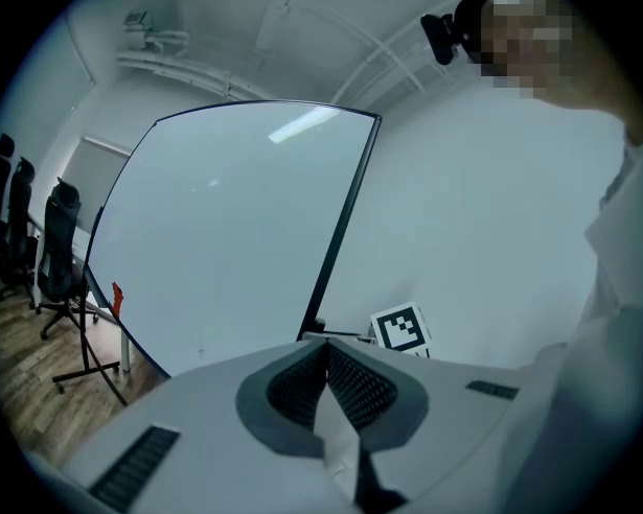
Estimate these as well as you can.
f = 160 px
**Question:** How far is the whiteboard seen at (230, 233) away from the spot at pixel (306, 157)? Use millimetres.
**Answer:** Roughly 241 millimetres.

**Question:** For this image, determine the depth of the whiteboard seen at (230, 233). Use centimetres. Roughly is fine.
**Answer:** 31 centimetres.

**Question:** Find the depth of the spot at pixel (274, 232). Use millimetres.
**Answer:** I'd estimate 305 millimetres.

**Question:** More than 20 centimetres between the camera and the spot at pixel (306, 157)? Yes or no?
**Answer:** yes

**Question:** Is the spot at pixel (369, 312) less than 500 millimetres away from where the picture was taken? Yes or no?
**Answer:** no

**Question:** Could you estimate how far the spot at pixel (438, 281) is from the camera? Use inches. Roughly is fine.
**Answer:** 21 inches.

